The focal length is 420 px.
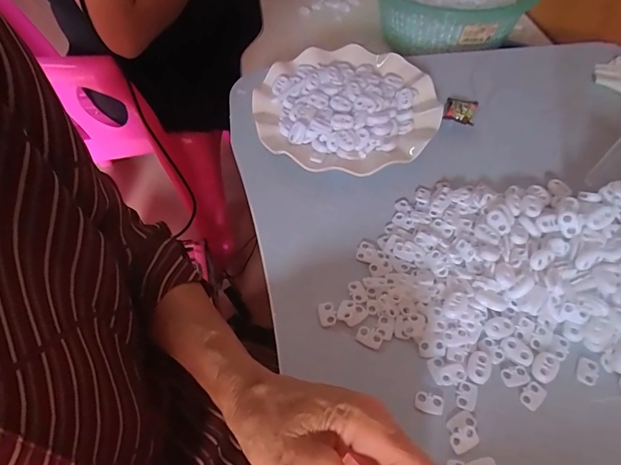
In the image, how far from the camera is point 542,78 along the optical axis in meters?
0.477

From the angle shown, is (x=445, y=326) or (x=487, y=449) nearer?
(x=487, y=449)

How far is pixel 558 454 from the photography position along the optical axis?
10.05 inches

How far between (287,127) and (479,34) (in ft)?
1.065

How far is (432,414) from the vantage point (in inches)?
10.59

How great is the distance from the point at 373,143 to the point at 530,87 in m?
0.240

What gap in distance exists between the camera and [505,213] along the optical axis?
341 millimetres

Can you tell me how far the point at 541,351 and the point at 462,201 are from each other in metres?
0.133

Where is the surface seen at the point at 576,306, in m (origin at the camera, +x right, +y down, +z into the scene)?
(0.191, 0.053, 0.300)

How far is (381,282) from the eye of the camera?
325 millimetres

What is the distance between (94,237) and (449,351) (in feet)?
0.808

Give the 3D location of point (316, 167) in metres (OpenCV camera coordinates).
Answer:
(0.006, -0.057, 0.369)

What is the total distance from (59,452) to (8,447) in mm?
36

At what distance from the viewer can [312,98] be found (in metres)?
0.419

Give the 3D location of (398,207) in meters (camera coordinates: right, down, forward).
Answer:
(0.078, -0.022, 0.367)

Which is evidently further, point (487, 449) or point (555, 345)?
point (555, 345)

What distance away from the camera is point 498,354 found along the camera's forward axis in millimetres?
290

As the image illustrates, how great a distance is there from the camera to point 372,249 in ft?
1.121

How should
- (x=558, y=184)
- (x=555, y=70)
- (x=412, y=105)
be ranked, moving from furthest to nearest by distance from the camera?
1. (x=555, y=70)
2. (x=412, y=105)
3. (x=558, y=184)

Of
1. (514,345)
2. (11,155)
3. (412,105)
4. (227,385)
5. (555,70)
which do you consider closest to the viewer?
(11,155)

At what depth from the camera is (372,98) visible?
407 mm

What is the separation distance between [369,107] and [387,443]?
0.298m

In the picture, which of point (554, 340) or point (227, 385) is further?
point (554, 340)
